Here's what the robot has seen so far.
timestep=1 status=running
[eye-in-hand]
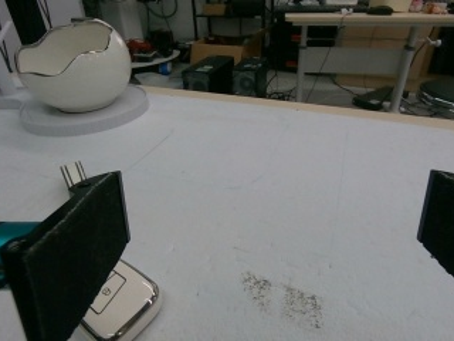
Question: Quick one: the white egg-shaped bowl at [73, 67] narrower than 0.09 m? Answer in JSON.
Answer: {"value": false}

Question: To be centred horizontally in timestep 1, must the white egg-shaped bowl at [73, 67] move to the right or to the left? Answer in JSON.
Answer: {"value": "right"}

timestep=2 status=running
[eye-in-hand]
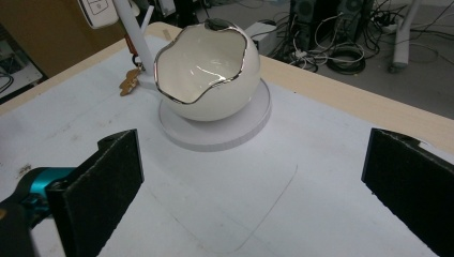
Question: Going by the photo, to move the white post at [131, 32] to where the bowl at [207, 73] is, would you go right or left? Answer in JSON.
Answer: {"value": "right"}

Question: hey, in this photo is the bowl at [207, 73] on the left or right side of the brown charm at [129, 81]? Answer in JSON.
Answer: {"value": "right"}

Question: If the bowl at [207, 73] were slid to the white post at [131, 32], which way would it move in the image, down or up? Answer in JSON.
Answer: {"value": "up"}

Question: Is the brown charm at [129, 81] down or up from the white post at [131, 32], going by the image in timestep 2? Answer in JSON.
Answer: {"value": "down"}

